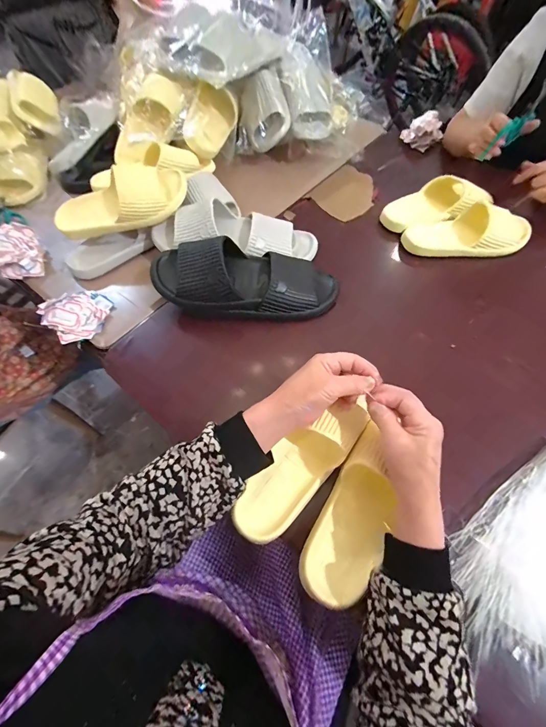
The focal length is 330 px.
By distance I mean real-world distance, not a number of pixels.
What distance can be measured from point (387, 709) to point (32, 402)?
0.952 m

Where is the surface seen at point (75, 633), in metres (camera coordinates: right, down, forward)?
(-0.140, 0.192, 0.231)

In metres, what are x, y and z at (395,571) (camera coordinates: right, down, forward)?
(0.132, 0.223, 0.349)

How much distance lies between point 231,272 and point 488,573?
54.6cm

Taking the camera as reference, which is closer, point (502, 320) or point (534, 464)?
point (534, 464)

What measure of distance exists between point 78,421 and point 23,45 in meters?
1.391

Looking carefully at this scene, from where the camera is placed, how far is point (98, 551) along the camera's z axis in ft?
0.942

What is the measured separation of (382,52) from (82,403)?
269.1 cm

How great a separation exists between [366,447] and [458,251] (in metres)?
0.474

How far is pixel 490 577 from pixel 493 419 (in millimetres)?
216

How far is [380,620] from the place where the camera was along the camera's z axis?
327 mm

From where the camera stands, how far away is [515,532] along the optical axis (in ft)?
1.293

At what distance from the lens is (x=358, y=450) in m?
0.414

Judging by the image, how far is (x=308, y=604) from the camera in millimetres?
530

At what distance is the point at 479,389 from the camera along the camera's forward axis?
0.518 m

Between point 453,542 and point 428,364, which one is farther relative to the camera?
point 428,364

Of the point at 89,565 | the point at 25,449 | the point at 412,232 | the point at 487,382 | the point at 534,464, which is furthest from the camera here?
the point at 25,449

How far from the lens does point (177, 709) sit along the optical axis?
228 millimetres

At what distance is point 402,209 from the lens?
0.703 metres

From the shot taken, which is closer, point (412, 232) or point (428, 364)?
point (428, 364)

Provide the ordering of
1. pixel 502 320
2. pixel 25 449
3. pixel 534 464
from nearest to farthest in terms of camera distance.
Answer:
pixel 534 464
pixel 502 320
pixel 25 449

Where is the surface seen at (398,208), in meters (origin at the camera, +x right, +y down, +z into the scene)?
(0.272, -0.336, 0.705)

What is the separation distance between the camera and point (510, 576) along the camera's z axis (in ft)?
1.213
